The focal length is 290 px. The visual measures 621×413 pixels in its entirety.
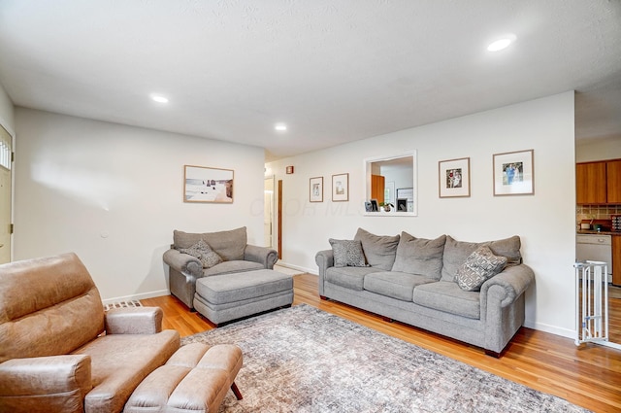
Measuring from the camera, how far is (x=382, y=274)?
3537mm

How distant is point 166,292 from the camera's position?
4.40 meters

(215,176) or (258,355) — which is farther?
(215,176)

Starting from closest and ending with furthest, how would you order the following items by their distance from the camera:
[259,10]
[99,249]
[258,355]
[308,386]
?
[259,10] < [308,386] < [258,355] < [99,249]

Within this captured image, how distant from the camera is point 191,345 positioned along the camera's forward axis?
75.5 inches

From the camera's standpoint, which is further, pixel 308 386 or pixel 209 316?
pixel 209 316

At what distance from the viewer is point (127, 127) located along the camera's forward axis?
13.5 ft

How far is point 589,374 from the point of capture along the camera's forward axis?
2250 millimetres

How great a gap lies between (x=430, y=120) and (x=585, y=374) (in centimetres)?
304

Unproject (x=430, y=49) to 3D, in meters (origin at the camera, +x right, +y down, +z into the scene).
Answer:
(0.92, -1.20, 2.19)

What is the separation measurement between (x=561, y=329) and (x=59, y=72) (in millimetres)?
5465

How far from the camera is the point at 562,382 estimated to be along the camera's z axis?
215 centimetres

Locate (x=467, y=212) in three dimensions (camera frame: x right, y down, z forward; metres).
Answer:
(2.01, 0.07, 3.67)

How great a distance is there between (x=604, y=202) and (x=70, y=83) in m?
8.08

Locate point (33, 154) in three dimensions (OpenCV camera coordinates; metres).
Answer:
(-3.38, -0.64, 3.49)

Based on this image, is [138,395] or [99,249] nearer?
[138,395]

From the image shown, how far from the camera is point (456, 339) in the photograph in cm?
281

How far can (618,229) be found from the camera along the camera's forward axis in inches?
201

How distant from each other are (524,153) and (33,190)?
228 inches

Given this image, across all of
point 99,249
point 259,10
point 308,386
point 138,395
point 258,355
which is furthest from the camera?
point 99,249

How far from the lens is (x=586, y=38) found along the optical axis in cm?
203

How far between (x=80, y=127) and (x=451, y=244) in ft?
16.5

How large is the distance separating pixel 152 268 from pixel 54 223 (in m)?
1.32
